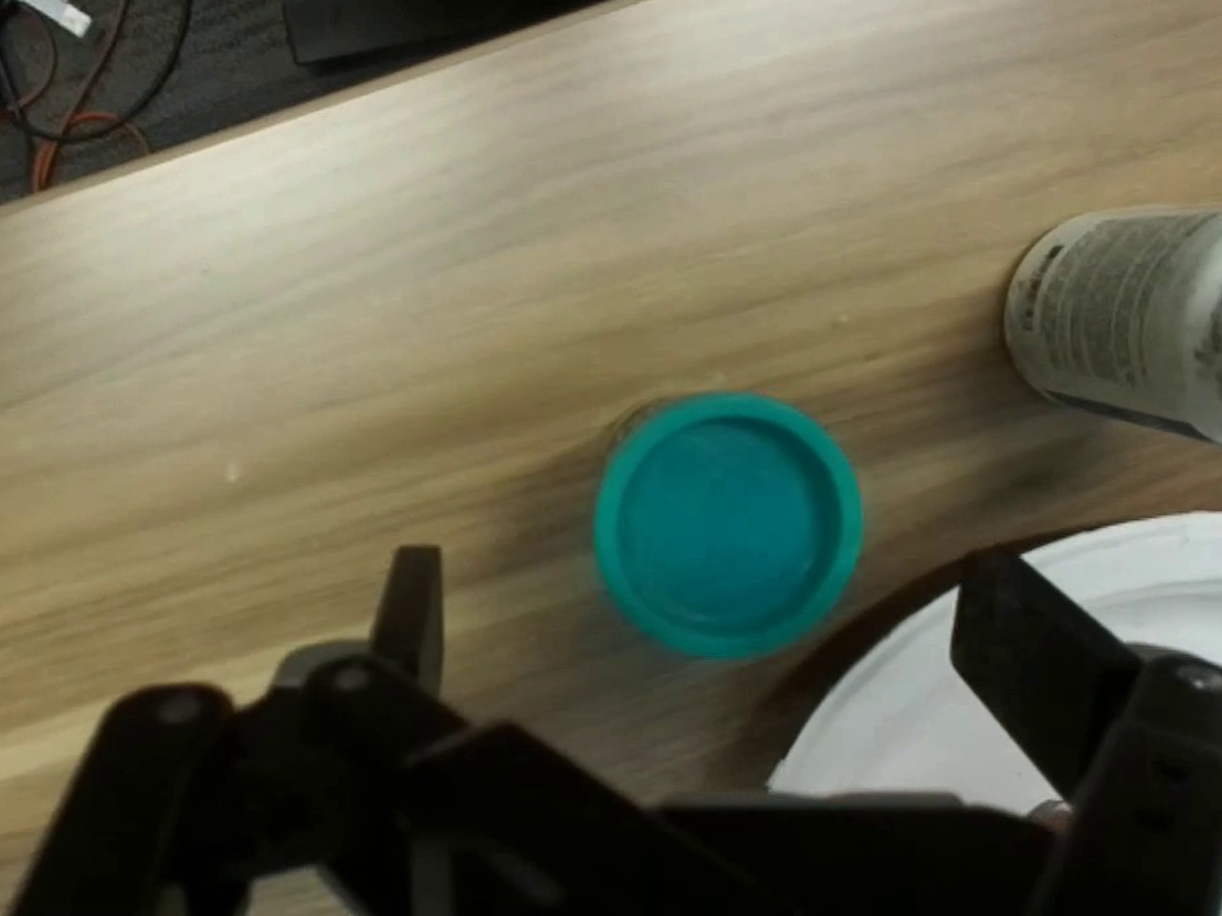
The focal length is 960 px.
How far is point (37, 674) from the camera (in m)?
0.241
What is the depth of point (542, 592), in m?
0.240
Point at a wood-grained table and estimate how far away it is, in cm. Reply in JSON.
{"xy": [268, 364], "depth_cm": 22.9}
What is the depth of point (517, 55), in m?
0.218
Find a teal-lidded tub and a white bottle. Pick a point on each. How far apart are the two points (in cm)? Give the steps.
Teal-lidded tub: pixel (725, 530), depth ≈ 18.5 cm
White bottle: pixel (1160, 323), depth ≈ 17.5 cm
Gap in the image plane ≈ 8.6 cm
Depth gap = 18.5 − 17.5 = 1.0 cm
Total distance = √(gap in the image plane² + depth gap²) = √(8.6² + 1.0²) = 8.7 cm
